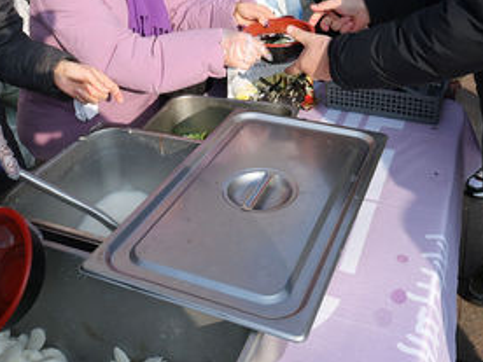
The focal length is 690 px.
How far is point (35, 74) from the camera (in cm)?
140.2
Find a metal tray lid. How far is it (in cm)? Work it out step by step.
Location: (249, 224)
Endpoints: (119, 284), (385, 137)
Apparent size = √((385 − 119)² + (284 − 137)²) = 304 px
Physical size ≈ 44.0 cm
Distance from the camera = focal length × physical size ÷ apparent size = 690 × 44.0 ÷ 304 = 99.9 cm
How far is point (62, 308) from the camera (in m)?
1.033
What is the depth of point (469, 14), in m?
1.012
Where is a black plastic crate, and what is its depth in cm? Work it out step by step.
Location: (391, 100)
Endpoints: (326, 97), (441, 104)
Apparent size = √((441 − 326)² + (104 − 97)²) = 115 px
Physical size ≈ 25.6 cm
Distance from the camera = focal length × physical size ÷ apparent size = 690 × 25.6 ÷ 115 = 153.6 cm
